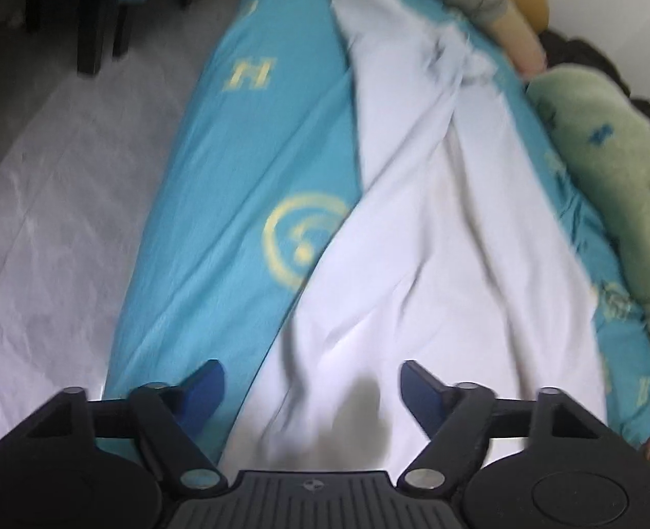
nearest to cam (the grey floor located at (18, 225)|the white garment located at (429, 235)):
the white garment
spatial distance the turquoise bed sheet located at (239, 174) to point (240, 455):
7 inches
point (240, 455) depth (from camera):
6 inches
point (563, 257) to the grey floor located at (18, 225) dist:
31 inches
